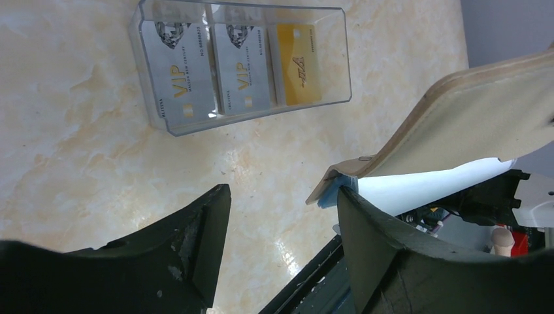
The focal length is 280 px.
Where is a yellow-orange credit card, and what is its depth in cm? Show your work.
Pixel: (294, 34)
Endpoints: (294, 24), (303, 103)
Span in pixels = √((303 - 294)² + (103 - 24)²) = 80 px
Physical span ≈ 8.7 cm
Distance from the camera = focal length × physical span / span in pixels = 280 × 8.7 / 80 = 30.4 cm
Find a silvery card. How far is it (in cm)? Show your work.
Pixel: (239, 39)
Endpoints: (238, 25), (246, 112)
Span in pixels = √((246 - 238)² + (112 - 25)²) = 87 px
Physical span ≈ 8.6 cm
Distance from the camera = focal length × physical span / span in pixels = 280 × 8.6 / 87 = 27.7 cm
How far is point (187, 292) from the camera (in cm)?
8.7
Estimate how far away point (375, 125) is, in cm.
43.7
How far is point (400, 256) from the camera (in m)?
0.068
